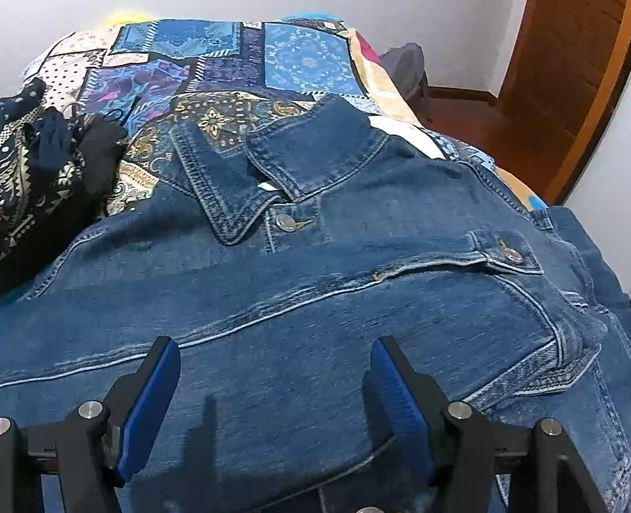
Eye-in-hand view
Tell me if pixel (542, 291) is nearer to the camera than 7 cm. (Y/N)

N.

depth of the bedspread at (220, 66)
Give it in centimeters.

50 cm.

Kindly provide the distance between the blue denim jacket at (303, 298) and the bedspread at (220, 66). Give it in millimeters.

496 mm.

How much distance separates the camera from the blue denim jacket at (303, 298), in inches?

7 in.

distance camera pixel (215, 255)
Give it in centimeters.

23 cm.

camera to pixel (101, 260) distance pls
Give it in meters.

0.22 m.

